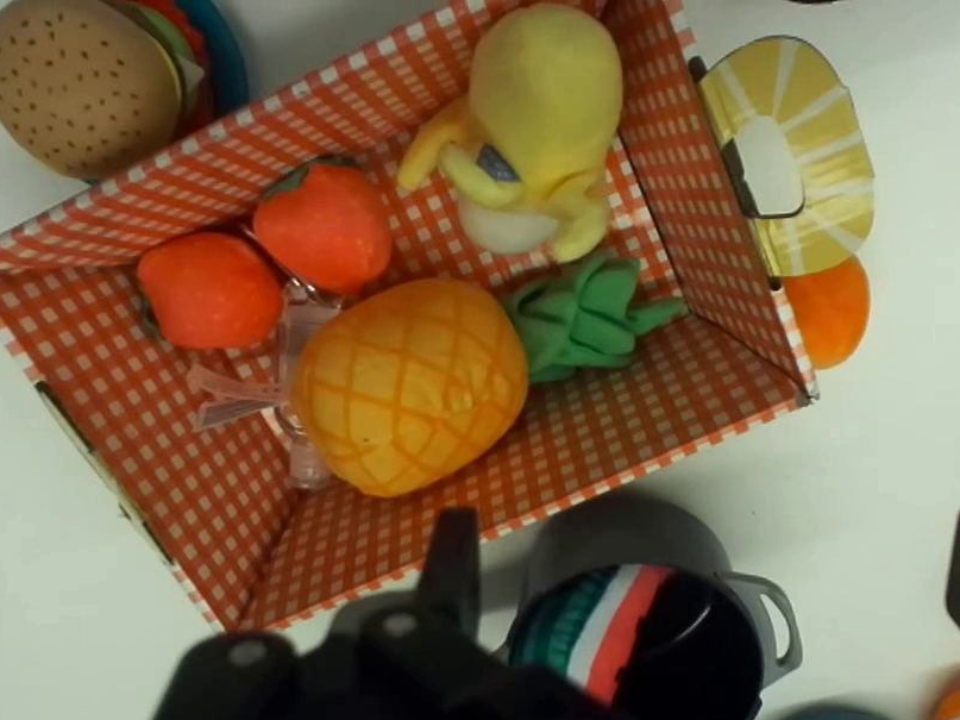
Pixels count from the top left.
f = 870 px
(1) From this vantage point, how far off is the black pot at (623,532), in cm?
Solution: 39.5 centimeters
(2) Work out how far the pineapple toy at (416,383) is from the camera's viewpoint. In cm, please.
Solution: 32.8 centimeters
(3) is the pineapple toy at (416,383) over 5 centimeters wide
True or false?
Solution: true
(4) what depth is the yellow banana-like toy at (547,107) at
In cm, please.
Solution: 27.4 centimeters
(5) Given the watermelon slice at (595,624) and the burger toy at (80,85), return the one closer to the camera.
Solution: the burger toy
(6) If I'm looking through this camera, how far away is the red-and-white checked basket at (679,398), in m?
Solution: 0.351 meters
